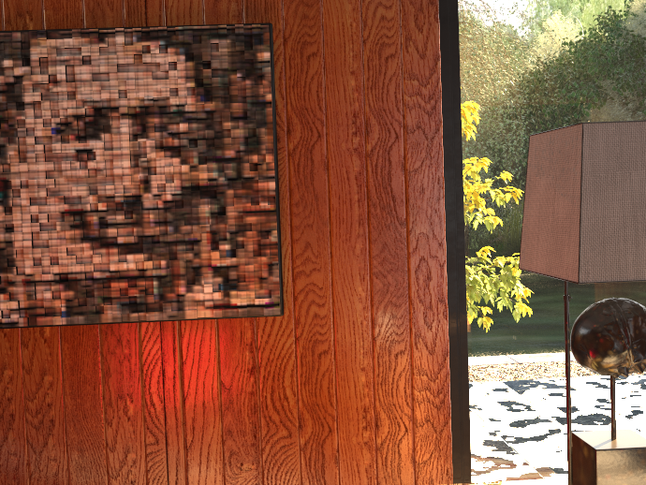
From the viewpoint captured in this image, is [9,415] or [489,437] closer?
[9,415]

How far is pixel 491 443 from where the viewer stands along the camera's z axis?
2703 millimetres

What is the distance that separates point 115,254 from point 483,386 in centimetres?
123

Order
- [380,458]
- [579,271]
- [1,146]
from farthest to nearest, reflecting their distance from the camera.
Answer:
[380,458] > [1,146] > [579,271]

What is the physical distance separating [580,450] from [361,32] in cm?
143

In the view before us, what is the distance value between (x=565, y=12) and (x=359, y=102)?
73cm

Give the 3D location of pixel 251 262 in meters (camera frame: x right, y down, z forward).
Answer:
(-0.21, 0.06, 2.46)

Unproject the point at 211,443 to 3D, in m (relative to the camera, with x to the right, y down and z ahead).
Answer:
(-0.34, 0.62, 2.54)

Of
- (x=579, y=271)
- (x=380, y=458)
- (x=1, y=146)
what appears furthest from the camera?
(x=380, y=458)

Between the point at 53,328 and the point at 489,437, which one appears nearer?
the point at 53,328

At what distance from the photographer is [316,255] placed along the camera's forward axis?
254 centimetres

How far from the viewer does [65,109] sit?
7.84 ft

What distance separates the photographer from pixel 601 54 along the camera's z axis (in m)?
2.67

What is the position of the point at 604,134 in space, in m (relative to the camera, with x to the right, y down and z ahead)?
(0.48, -0.19, 1.44)

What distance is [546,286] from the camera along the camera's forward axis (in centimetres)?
269

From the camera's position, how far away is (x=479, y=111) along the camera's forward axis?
2.65 m

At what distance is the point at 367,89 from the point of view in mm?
2532

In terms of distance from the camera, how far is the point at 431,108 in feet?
8.37

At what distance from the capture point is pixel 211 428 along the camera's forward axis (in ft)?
8.33

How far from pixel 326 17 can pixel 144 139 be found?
66 centimetres

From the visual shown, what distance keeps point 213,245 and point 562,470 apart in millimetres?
1348

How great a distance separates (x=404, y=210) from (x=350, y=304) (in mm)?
335

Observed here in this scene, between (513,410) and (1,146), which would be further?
(513,410)
